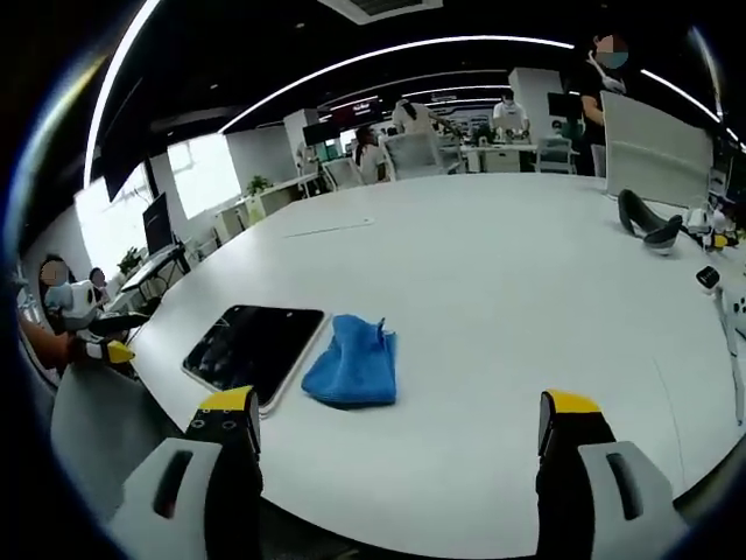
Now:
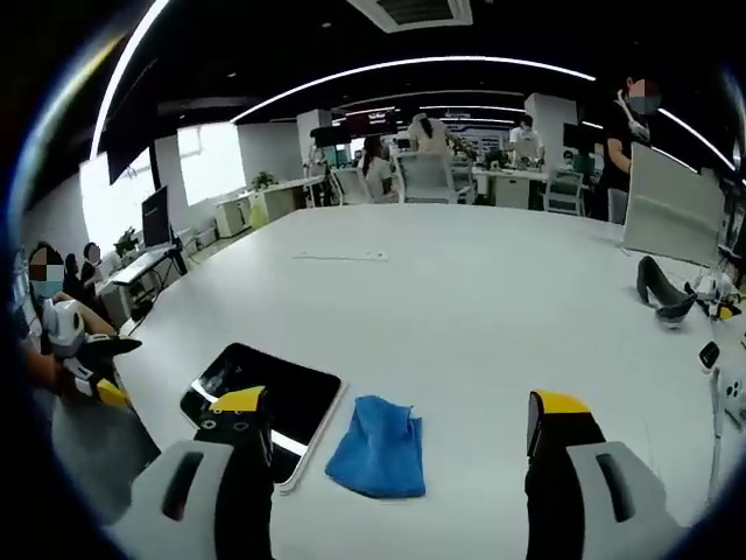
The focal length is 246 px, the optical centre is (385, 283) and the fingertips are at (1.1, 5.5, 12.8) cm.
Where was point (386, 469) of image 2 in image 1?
[357, 377]
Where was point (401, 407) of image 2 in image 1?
[373, 321]
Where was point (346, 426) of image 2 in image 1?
[324, 347]
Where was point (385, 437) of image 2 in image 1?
[356, 348]
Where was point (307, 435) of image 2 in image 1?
[288, 364]
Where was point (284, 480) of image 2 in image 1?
[266, 401]
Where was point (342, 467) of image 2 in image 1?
[317, 380]
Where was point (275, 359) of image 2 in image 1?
[267, 309]
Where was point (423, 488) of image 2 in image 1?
[394, 393]
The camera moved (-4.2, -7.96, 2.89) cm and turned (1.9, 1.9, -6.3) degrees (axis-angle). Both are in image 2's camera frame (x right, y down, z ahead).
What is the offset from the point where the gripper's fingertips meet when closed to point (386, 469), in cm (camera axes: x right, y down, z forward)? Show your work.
In image 1: (357, 377)
Lens distortion: too large to triangulate
Estimated depth ≈ 17.4 cm
Right of the camera ≈ 0.1 cm
Down from the camera ≈ 16.7 cm
From the fingertips = (right, down, depth) - fingertips = (0.1, 16.7, 17.4) - (1.1, 5.5, 12.8) = (-1.0, 11.2, 4.6) cm
Between the fingers? no
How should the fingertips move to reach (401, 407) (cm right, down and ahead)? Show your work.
In image 1: (373, 321)
Lens distortion: too large to triangulate
Estimated depth ≈ 22.6 cm
Right of the camera ≈ 1.6 cm
Down from the camera ≈ 12.6 cm
From the fingertips = (right, down, depth) - fingertips = (1.6, 12.6, 22.6) - (1.1, 5.5, 12.8) = (0.5, 7.1, 9.8) cm
Between the fingers? no
